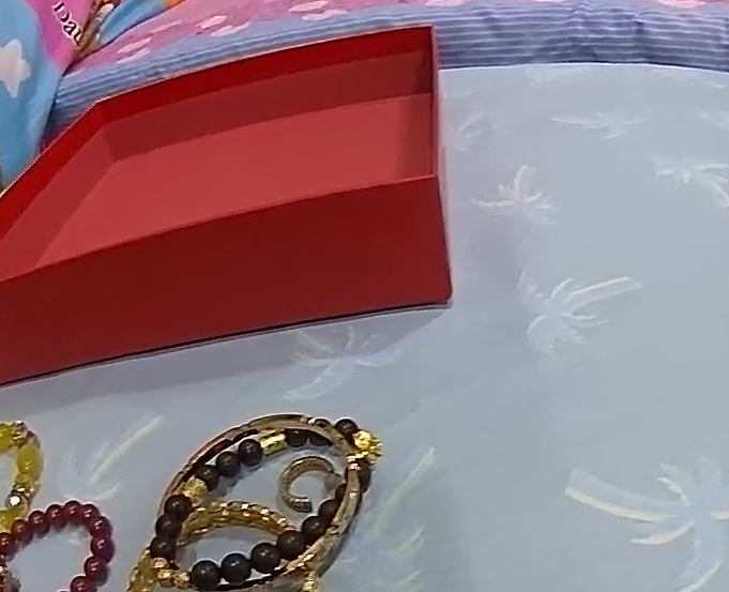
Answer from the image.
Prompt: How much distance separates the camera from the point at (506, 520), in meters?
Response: 0.163 m or so.

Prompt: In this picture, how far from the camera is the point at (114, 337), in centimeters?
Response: Roughly 25.2 cm from the viewpoint.

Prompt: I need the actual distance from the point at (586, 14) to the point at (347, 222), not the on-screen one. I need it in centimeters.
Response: Around 35.3 cm.

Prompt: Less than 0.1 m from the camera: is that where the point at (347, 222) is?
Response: No

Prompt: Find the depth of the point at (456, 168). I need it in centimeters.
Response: The point at (456, 168) sits about 32.6 cm away.

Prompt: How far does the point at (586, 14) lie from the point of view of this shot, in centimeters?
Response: Its depth is about 46.2 cm.

